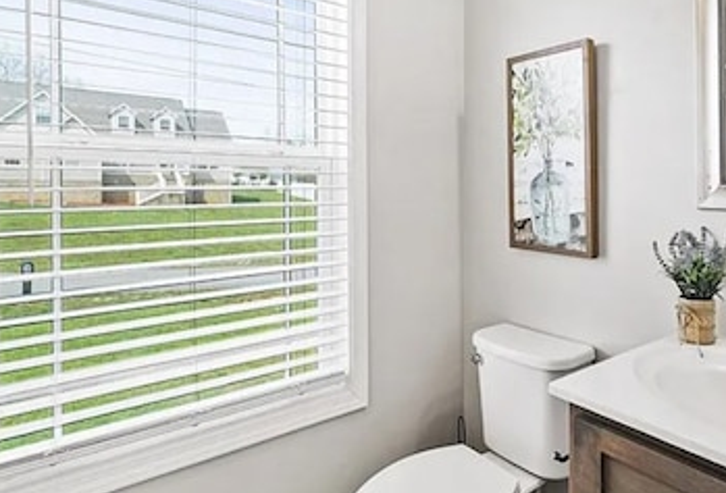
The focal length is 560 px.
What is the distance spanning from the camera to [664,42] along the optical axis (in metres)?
1.35

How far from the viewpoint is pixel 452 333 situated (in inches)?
83.9

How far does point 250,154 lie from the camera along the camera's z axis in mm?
1662

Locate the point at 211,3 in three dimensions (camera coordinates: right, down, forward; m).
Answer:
(-0.41, -0.68, 1.55)

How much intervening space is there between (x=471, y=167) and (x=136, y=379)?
1.24 m

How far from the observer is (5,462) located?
1395 mm

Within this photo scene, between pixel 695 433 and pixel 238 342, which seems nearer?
pixel 695 433

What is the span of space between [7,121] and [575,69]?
145 cm

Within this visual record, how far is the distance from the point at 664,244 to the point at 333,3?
48.7 inches

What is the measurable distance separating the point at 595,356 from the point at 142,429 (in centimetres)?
124

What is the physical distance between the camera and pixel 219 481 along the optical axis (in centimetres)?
167

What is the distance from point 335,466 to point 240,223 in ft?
2.72

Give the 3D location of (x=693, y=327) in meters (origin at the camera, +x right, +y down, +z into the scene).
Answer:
(0.79, 0.19, 1.26)

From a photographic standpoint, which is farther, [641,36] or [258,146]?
[258,146]

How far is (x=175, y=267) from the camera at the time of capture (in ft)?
5.16

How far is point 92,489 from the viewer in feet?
4.86

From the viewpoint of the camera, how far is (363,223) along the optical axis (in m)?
1.86

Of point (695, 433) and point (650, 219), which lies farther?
point (650, 219)

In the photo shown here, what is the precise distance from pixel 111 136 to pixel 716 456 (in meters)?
1.45

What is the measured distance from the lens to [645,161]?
143cm

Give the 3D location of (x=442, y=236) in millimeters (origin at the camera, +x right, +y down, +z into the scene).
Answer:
(304, -45, 2064)

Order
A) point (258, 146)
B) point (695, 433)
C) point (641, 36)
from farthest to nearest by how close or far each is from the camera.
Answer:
1. point (258, 146)
2. point (641, 36)
3. point (695, 433)

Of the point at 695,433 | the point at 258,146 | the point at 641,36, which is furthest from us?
the point at 258,146
